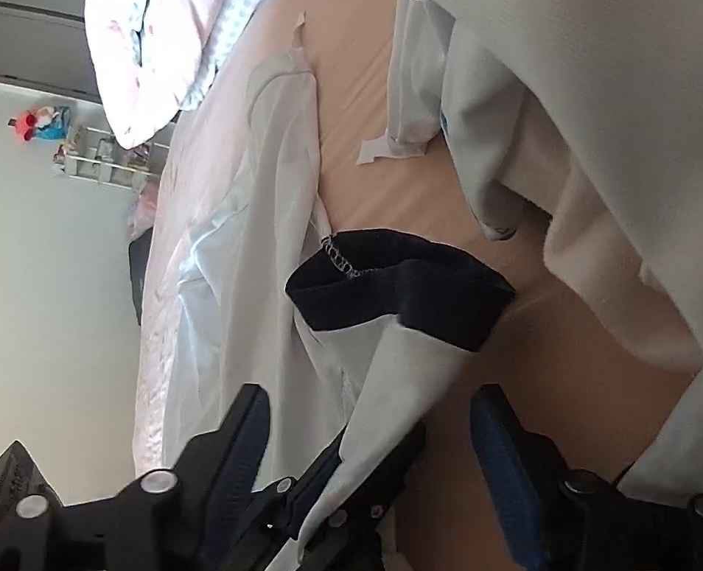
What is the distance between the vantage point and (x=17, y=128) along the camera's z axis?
7.503 feet

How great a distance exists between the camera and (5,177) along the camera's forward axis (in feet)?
7.165

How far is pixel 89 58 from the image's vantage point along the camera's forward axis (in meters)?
2.356

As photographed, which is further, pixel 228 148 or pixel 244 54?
pixel 244 54

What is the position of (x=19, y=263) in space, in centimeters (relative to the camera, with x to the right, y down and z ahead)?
(-187.1, -11.0, 206.3)

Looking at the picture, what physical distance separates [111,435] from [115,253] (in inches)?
41.15

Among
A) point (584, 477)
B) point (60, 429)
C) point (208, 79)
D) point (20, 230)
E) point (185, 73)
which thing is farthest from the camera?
point (20, 230)

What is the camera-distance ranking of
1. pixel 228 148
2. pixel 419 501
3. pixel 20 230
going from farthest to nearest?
pixel 20 230, pixel 228 148, pixel 419 501

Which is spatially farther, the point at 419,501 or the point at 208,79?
the point at 208,79

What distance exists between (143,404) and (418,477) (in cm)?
91.6

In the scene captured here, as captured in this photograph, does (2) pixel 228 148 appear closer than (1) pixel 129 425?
Yes

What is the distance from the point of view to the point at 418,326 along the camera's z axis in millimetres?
118

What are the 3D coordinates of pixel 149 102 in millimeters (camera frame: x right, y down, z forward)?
(-428, -380, 833)

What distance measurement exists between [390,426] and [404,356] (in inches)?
0.77

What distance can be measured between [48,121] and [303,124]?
299.7 cm

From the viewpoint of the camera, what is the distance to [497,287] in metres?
0.117

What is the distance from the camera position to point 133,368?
220.9 centimetres

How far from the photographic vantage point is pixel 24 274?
6.753 feet

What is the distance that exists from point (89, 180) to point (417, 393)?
2998mm

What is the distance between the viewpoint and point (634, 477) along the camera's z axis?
8.7cm

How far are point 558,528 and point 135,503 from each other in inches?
2.91

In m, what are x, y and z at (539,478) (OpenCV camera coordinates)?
(0.036, 0.037, 0.076)

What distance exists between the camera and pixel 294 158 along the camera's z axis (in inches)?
12.73
